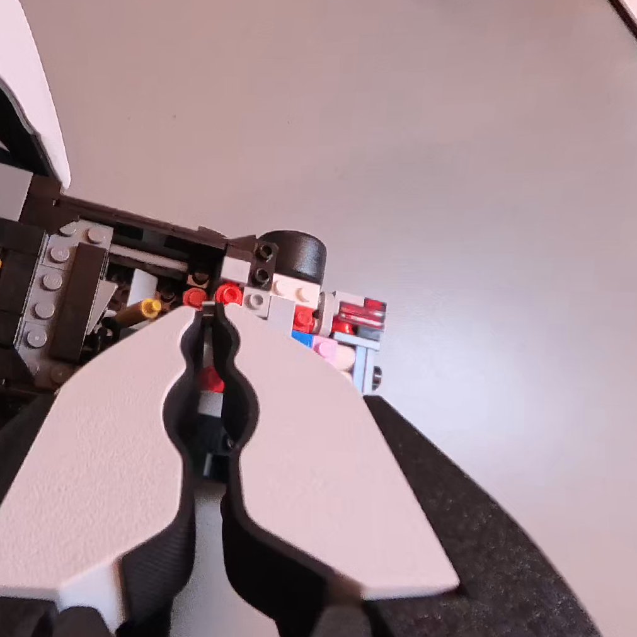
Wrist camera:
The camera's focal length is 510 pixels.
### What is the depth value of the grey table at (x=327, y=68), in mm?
about 212 millimetres

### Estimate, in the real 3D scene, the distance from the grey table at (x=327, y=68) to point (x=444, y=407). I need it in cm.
about 13.9 centimetres

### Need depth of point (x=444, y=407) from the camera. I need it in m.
about 0.196 metres

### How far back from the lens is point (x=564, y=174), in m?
about 0.249 metres

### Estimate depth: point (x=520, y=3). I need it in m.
about 0.266 metres

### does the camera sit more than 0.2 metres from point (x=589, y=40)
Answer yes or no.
yes

